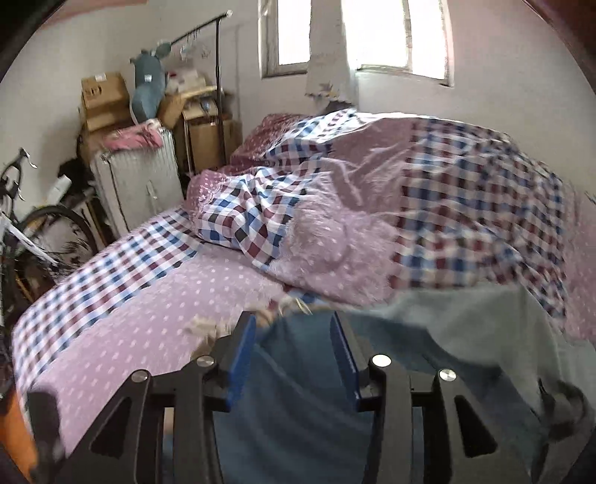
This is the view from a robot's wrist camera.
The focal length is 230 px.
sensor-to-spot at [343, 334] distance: 88mm.
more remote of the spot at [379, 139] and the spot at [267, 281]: The spot at [379, 139].
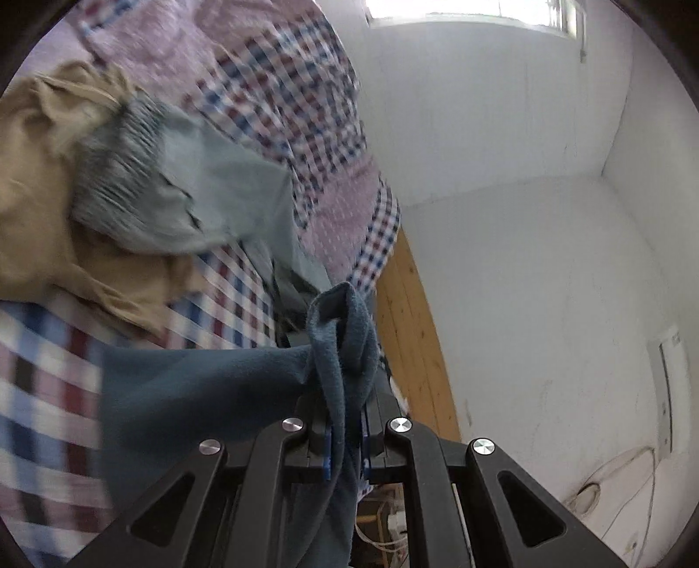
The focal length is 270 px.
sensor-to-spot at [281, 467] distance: 63mm.
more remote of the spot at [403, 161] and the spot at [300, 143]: The spot at [403, 161].
